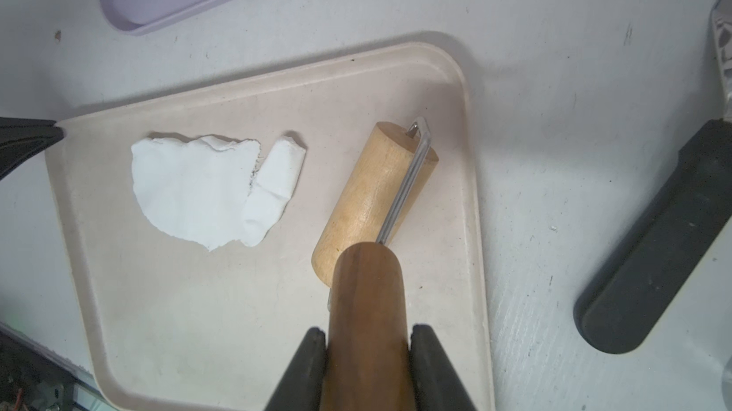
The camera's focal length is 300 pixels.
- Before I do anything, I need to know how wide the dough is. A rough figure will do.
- Around 9cm
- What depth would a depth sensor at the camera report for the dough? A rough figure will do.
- Around 25cm
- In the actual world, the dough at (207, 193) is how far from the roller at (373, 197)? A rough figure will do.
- Around 16cm
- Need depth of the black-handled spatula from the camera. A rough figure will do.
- Around 16cm
